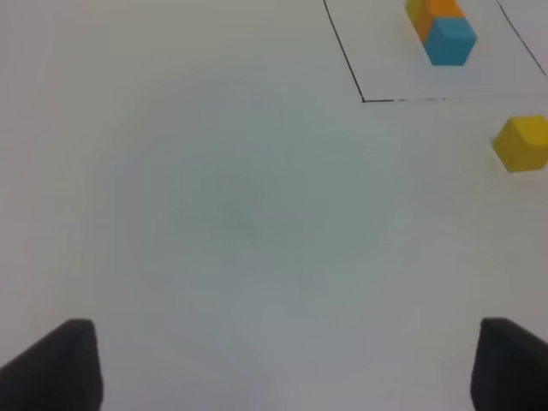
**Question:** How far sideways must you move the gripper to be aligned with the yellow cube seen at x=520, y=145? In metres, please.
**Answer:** Should be 0.223 m to the right.

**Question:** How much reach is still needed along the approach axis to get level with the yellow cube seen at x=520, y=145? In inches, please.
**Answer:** Close to 14.5 in.

